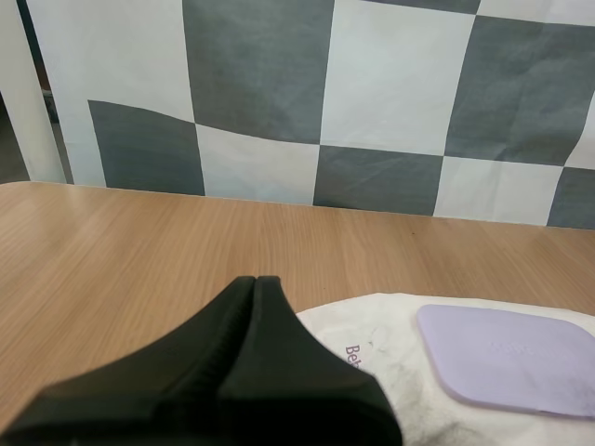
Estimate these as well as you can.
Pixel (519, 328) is 7.6 cm above the work surface.
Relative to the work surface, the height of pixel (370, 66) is 16.6 cm.
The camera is 22.6 cm above the work surface.
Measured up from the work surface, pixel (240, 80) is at 13.9 cm.
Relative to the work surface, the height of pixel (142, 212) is 0.0 cm.
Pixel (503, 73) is 17.3 cm above the work surface.
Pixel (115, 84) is 11.6 cm above the work surface.
